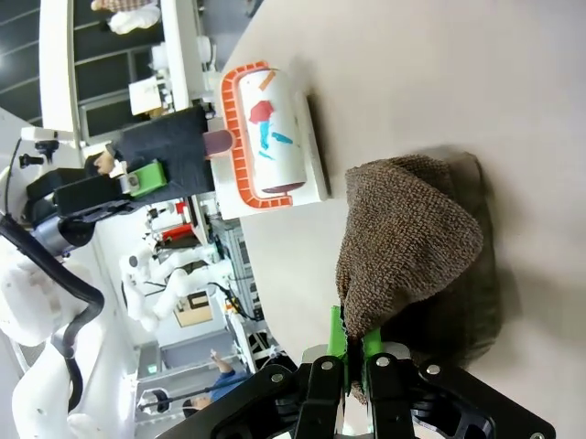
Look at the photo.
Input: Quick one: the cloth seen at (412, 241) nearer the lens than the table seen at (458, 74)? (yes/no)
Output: Yes
